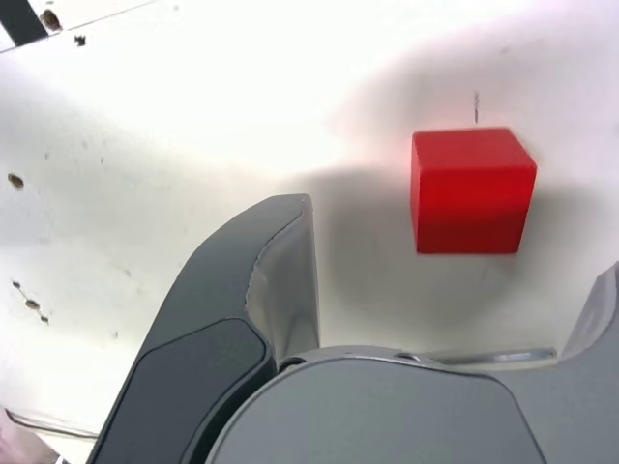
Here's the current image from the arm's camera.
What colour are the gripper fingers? dark grey
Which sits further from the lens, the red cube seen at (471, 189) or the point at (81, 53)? The point at (81, 53).
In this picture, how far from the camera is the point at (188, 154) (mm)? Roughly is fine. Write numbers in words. One hundred ninety-three millimetres.
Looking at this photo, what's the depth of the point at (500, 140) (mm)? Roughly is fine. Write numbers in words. One hundred forty-seven millimetres.
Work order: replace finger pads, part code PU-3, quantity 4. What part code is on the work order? PU-3
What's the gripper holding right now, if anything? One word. nothing
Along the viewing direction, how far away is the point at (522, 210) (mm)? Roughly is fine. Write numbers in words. One hundred thirty-three millimetres.
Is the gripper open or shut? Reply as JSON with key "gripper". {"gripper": "open"}
